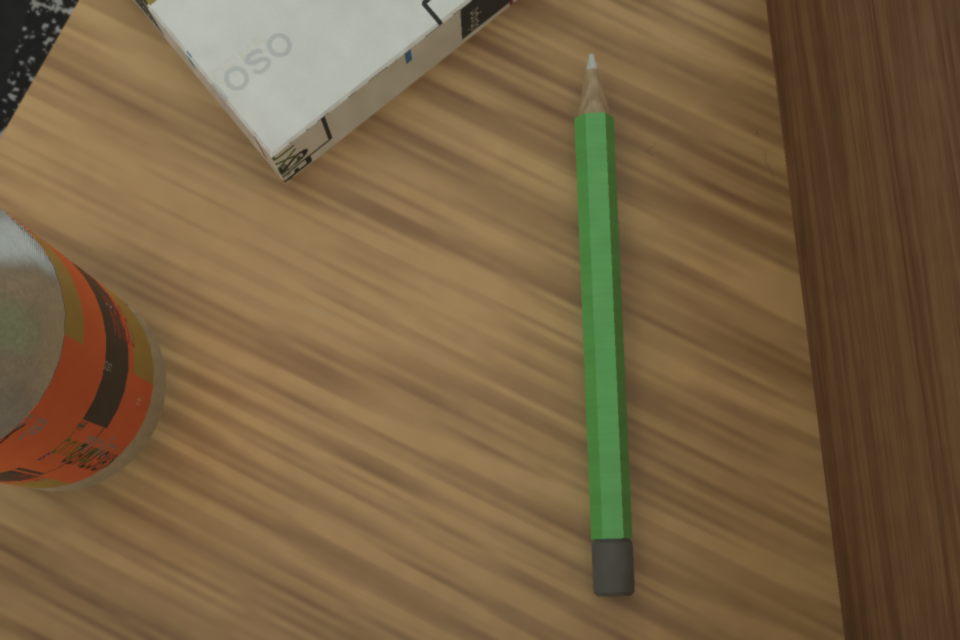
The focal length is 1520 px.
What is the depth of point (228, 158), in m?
0.410
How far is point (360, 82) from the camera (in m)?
0.385
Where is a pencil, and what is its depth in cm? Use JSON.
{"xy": [603, 343], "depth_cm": 39.0}
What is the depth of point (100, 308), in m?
0.339
